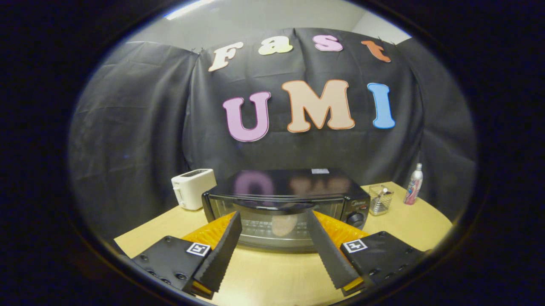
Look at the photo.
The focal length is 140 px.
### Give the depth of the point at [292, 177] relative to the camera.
The depth is 13.6 in.

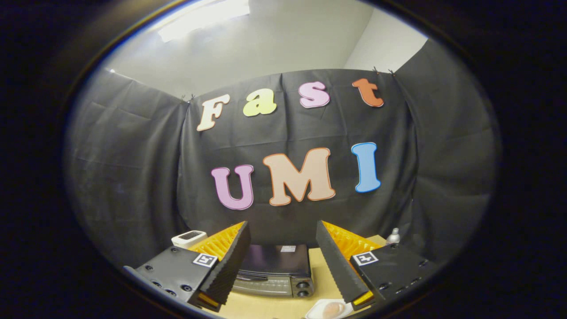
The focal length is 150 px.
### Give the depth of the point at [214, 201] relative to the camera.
The depth is 32.0 in.

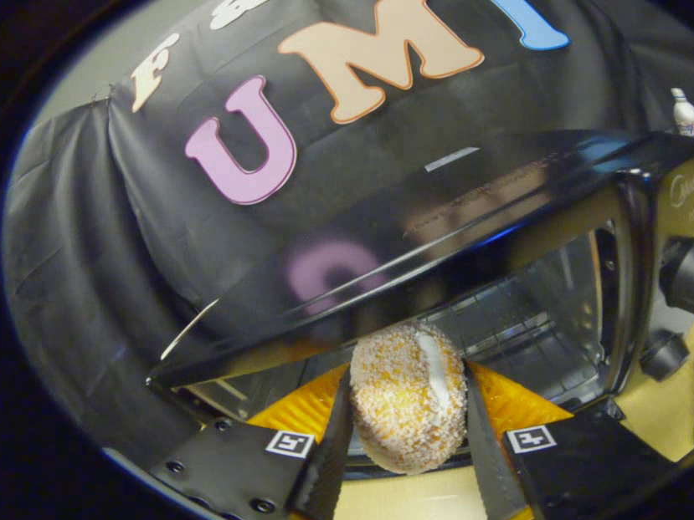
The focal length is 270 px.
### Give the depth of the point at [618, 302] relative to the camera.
The depth is 2.6 in.

